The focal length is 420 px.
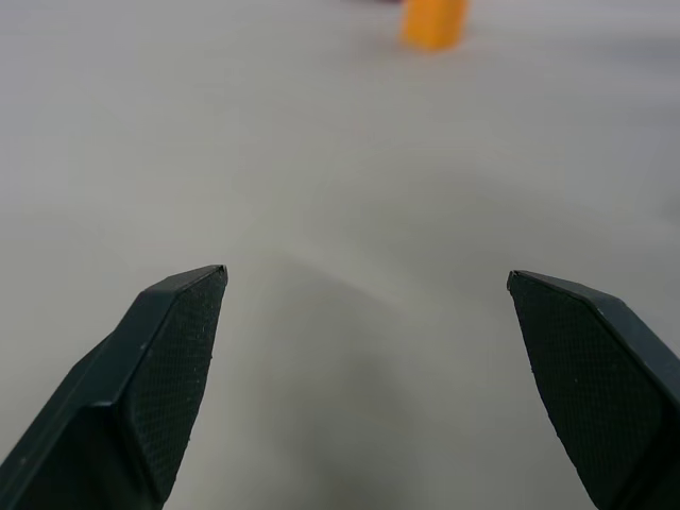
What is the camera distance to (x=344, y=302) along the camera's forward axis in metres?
0.11

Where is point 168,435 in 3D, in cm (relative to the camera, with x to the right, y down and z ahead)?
(-2.8, 2.9, 6.7)

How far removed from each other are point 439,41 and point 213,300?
0.859ft

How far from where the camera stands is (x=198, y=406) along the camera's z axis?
3.18 inches

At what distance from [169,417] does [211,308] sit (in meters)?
0.03

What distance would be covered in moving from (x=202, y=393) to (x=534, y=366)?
0.226 ft

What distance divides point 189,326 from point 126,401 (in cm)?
2.2

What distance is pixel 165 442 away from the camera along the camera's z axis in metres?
0.07

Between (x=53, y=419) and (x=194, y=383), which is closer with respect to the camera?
(x=53, y=419)

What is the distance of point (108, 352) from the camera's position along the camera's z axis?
62mm

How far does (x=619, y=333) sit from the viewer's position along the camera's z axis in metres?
0.07

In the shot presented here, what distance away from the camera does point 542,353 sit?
8.6 centimetres

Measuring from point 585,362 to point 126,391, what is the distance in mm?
73

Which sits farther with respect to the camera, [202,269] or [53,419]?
[202,269]

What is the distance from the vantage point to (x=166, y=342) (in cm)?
6.7

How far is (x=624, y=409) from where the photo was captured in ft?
0.21

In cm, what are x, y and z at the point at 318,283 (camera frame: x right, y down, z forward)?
(-0.6, 0.7, 11.8)

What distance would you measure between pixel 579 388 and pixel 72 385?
82 mm

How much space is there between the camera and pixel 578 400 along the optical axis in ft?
0.24

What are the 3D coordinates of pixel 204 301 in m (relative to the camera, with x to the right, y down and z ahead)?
(-0.028, 0.009, 0.085)

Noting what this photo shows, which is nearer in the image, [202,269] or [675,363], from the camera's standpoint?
[675,363]
